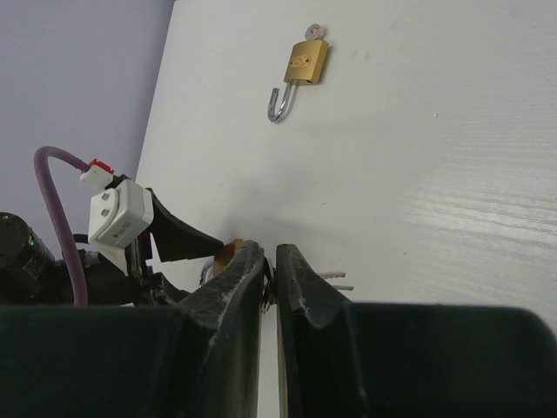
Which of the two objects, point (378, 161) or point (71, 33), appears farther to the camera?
point (71, 33)

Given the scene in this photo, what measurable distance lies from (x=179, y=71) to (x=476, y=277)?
0.648 metres

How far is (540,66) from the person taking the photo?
191mm

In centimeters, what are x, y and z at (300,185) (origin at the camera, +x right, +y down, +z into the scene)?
(2.4, -2.0, 33.5)

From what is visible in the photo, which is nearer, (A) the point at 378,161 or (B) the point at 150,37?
(A) the point at 378,161

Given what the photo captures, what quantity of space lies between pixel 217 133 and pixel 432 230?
35.6cm

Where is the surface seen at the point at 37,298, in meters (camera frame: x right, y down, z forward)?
(-0.191, 0.074, 0.271)

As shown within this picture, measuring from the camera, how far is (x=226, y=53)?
1.709 feet

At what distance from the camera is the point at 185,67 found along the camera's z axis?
653 mm

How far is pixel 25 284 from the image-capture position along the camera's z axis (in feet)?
0.837

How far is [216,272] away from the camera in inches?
16.36

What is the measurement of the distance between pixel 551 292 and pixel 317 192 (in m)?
0.185

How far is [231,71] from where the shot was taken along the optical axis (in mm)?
495

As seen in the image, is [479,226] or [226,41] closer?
[479,226]

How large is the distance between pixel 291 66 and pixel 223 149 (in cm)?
16.5

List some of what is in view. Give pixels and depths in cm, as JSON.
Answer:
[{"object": "key", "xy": [336, 274], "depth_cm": 27.8}]

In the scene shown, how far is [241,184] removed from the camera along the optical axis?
421 mm

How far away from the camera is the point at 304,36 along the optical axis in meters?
0.373
